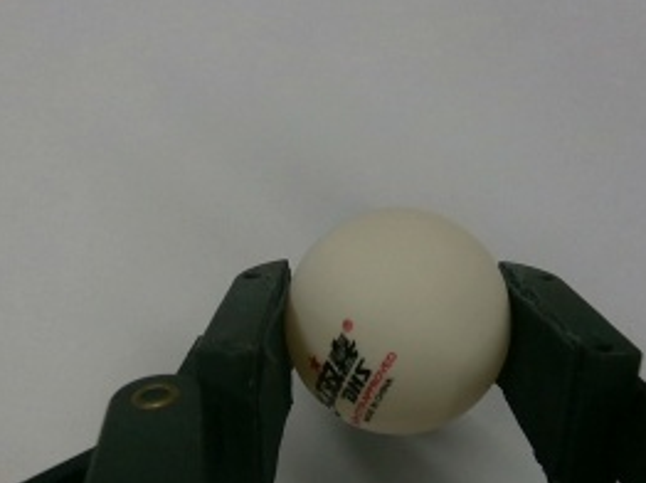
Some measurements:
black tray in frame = NO
